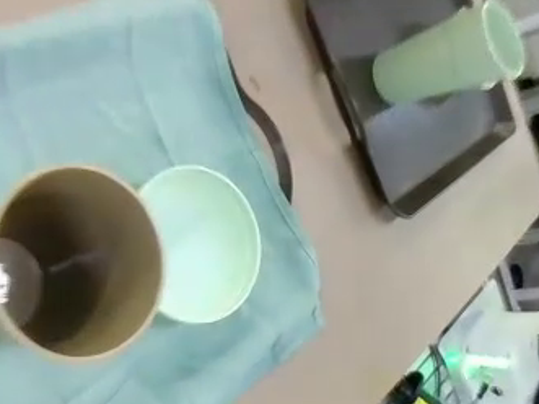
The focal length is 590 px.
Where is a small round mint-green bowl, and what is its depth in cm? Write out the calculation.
Pixel: (204, 220)
Edge pixels: (192, 167), (218, 319)
Size in the image = sqrt((218 - 192)**2 + (319 - 167)**2) = 154 px
Physical size ~ 11.2 cm
Distance from the camera = focal length * physical size / size in the image = 590 * 11.2 / 154 = 42.9 cm
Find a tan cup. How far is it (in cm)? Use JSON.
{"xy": [64, 272], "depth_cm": 35.9}
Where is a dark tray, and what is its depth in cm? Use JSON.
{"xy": [417, 147], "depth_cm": 72.5}
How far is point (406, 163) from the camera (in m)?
0.70
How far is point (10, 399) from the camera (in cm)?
33.9
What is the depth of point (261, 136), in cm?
51.6
